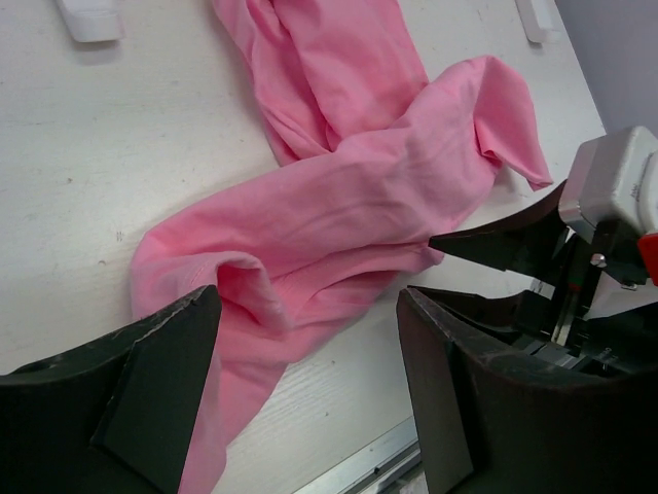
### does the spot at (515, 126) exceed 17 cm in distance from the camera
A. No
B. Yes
B.

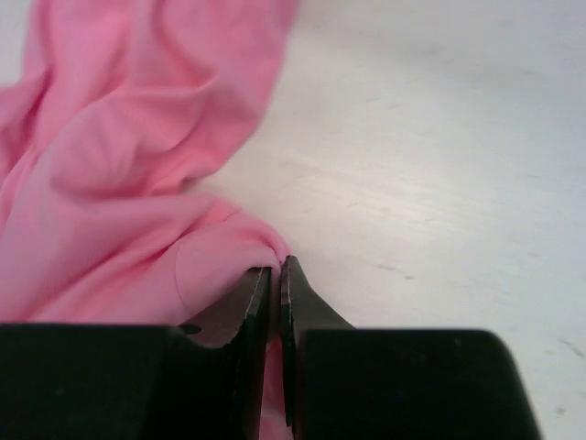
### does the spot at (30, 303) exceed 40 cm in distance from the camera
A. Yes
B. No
B.

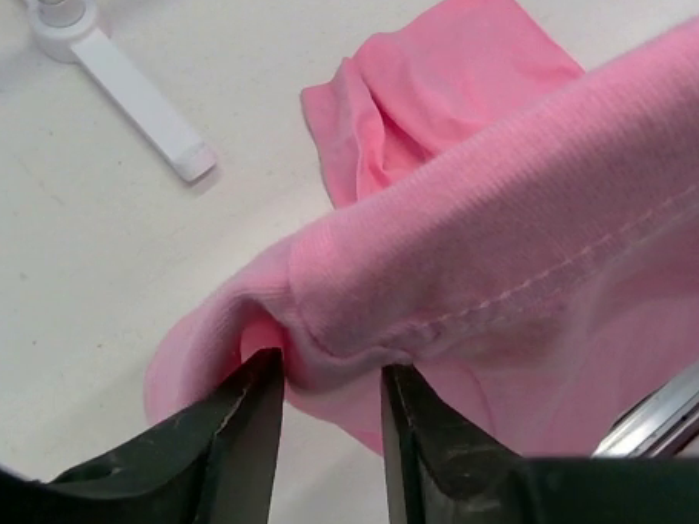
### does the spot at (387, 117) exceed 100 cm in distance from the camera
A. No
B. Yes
A.

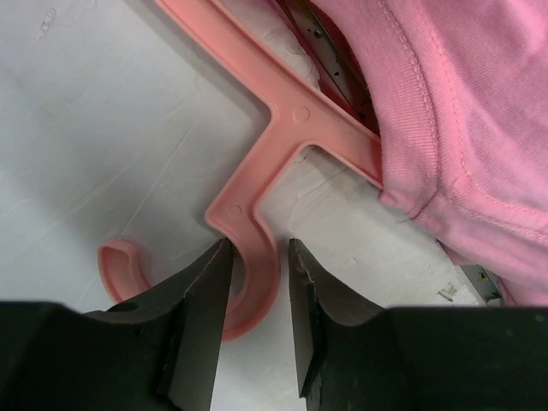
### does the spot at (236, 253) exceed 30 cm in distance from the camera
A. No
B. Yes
A.

